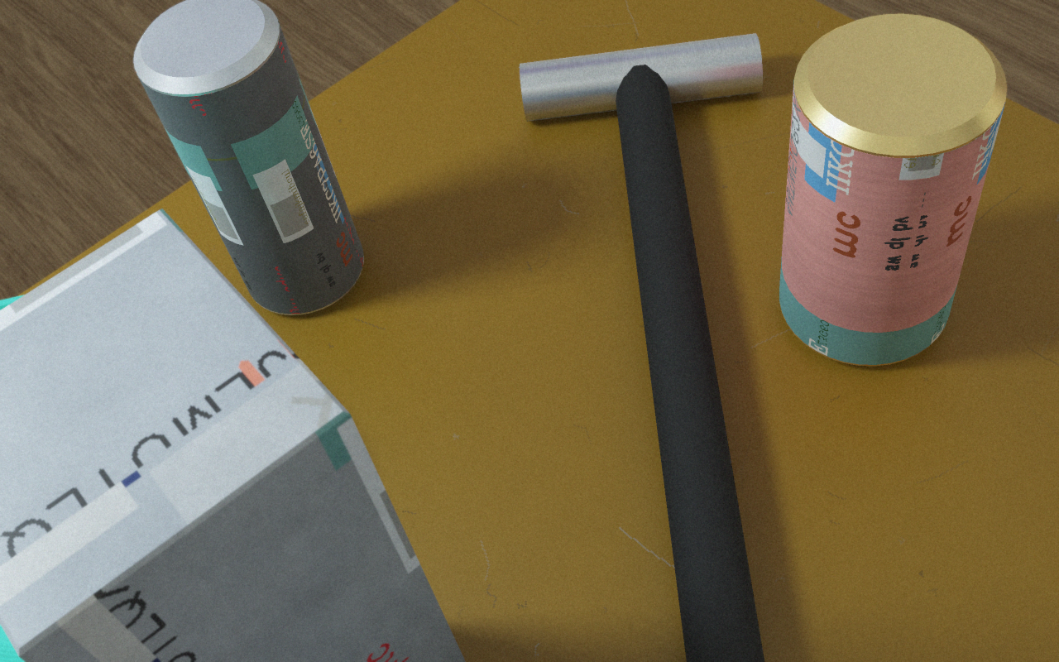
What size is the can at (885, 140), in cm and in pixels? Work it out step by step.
True span ≈ 13.2 cm
Opposite edges: (829, 358), (919, 14)
Span in the image = √((919 - 829)² + (358 - 14)²) = 356 px
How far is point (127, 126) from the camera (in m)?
2.048
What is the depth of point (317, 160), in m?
0.456
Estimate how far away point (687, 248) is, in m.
0.473
